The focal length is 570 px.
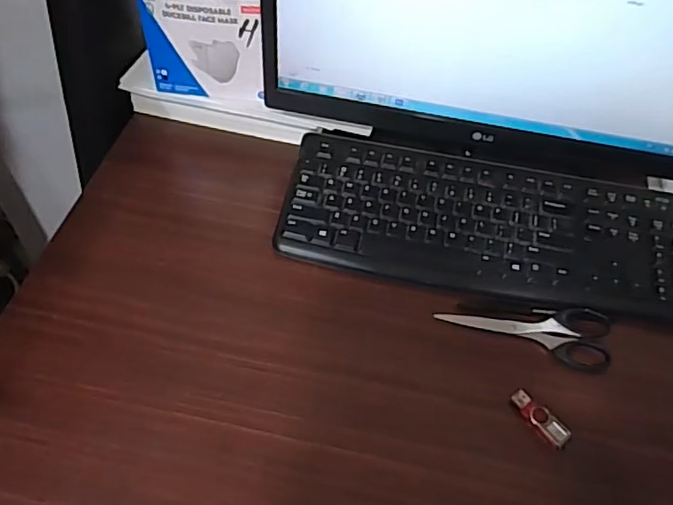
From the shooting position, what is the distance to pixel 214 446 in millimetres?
449

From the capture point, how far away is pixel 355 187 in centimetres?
59.0

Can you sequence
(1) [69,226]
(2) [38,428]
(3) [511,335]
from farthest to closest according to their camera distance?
(1) [69,226]
(3) [511,335]
(2) [38,428]

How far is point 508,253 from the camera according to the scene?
0.557 meters

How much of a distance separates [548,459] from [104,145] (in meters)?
0.585

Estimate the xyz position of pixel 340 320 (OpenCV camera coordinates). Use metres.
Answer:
(0.004, 0.062, 0.519)

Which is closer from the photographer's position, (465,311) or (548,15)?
(548,15)

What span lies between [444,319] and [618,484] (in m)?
0.191

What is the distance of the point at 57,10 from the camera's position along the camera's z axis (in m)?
0.602

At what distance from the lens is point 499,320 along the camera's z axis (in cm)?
53.5

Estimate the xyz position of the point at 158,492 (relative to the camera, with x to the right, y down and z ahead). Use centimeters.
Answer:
(-13.3, 17.8, 42.4)

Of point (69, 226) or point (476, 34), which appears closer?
point (476, 34)

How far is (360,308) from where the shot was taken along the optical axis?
1.731 feet

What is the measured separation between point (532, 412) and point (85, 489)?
354 millimetres

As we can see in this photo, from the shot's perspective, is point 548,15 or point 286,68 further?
point 286,68

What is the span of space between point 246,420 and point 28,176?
2.126ft

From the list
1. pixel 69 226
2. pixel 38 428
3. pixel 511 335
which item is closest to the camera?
pixel 38 428

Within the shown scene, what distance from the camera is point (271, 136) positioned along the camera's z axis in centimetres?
65.2

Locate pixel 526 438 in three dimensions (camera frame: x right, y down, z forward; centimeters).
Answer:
(15.4, 15.1, 46.2)

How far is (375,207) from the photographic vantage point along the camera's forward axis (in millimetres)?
579

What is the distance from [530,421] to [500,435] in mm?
29

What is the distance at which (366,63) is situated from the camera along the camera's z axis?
53.1 centimetres

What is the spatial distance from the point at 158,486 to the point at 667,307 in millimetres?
470
